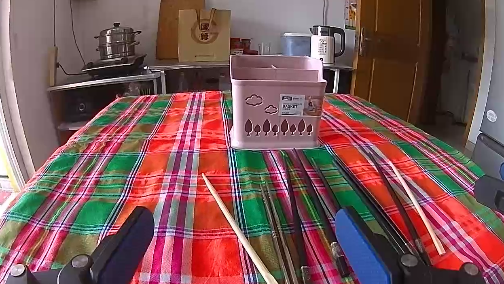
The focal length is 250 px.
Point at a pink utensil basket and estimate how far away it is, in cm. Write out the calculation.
Pixel: (276, 103)
Edges: (232, 102), (323, 101)
Apparent span = sqrt((323 - 232)^2 + (102 - 101)^2) = 91 px
Actual span ≈ 14.1 cm
Distance = focal length * actual span / apparent span = 250 * 14.1 / 91 = 38.7 cm
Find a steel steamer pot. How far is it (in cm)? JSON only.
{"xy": [117, 44], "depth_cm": 125.4}
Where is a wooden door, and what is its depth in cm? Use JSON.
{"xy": [386, 18], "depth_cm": 131.3}
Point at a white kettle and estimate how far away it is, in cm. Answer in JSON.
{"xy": [325, 44], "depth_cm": 130.7}
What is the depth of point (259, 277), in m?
0.179
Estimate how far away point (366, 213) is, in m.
0.248
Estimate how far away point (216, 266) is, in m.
0.188
